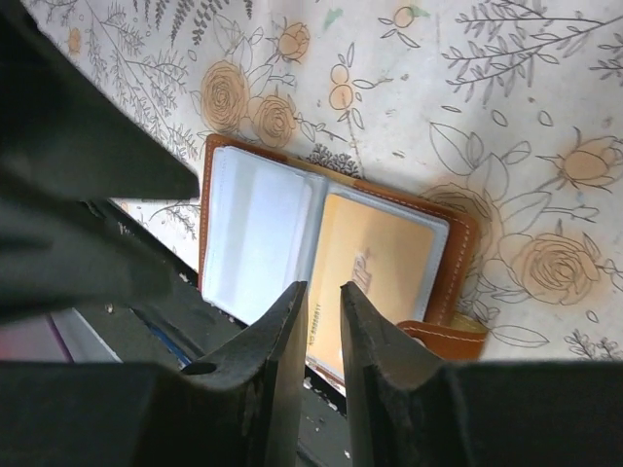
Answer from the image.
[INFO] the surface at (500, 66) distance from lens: 150 millimeters
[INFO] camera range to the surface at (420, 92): 170 millimeters
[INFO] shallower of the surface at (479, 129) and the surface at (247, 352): The surface at (247, 352)
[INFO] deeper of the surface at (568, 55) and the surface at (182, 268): The surface at (182, 268)
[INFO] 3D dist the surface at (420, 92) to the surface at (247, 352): 131 millimeters
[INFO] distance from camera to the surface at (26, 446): 30 millimeters
